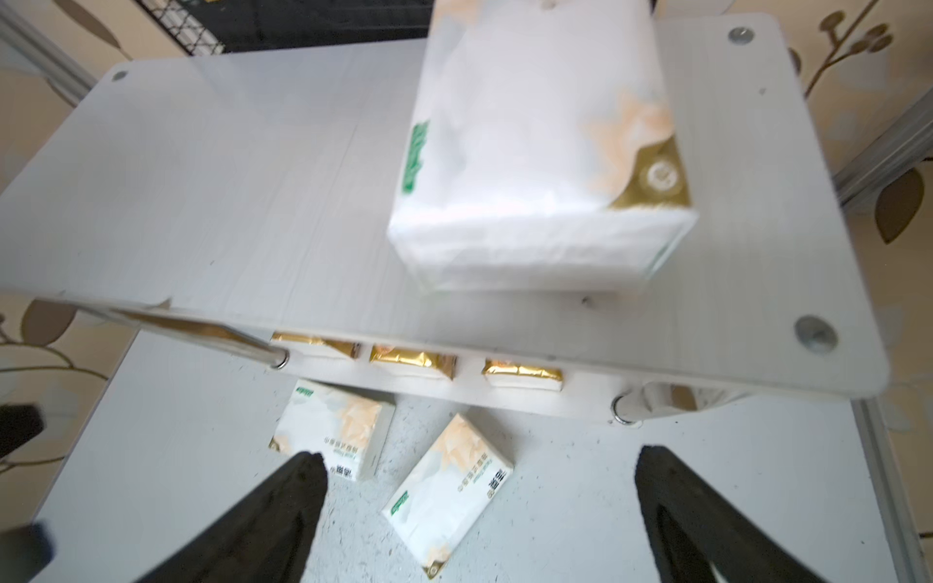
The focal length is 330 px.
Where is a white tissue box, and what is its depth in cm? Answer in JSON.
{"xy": [332, 421], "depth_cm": 42.8}
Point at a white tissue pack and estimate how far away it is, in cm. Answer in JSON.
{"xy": [542, 197], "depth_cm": 9.1}
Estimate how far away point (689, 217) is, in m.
0.086
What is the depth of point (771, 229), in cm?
13.9
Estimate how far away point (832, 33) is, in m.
0.340
